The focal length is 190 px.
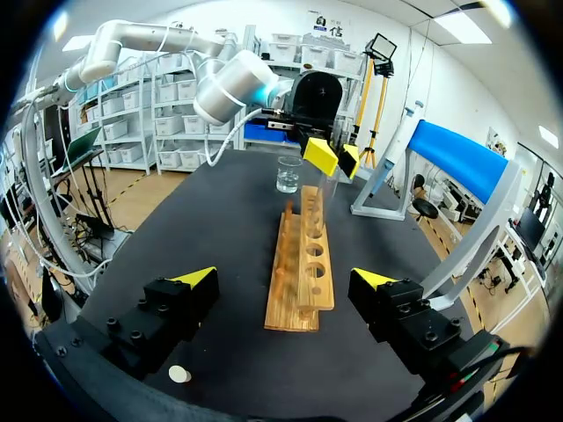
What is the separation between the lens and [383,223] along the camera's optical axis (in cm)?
42.3

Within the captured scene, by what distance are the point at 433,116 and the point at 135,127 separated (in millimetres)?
4728

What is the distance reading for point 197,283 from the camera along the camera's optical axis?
0.257 feet

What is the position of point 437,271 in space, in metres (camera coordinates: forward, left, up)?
(0.163, -0.191, -0.082)

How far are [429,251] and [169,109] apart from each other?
309.2cm

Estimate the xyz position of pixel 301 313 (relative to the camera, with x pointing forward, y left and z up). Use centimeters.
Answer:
(20.2, -2.0, -13.3)

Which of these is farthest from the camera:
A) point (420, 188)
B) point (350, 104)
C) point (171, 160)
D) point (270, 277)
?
point (171, 160)

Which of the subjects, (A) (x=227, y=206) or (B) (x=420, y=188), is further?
(B) (x=420, y=188)

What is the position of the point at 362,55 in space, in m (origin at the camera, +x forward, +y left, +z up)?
(1.262, -0.767, 1.480)

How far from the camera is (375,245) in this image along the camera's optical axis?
0.35 meters

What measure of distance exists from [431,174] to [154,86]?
4.05 metres

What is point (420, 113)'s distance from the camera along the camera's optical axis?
0.851 ft

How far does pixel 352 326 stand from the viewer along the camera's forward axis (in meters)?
0.21

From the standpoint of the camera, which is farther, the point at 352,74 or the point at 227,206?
the point at 352,74

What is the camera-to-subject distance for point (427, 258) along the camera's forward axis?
32.0 centimetres

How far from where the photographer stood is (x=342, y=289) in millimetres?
261

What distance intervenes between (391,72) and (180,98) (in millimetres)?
2303

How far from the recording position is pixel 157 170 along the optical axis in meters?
2.21

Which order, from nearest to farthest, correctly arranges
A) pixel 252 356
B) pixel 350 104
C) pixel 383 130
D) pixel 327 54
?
pixel 252 356 < pixel 327 54 < pixel 350 104 < pixel 383 130

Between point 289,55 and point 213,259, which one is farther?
point 289,55

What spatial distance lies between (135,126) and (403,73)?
13.535ft

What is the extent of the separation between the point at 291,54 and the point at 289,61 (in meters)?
0.09

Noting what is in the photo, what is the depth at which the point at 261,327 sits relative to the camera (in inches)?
7.88
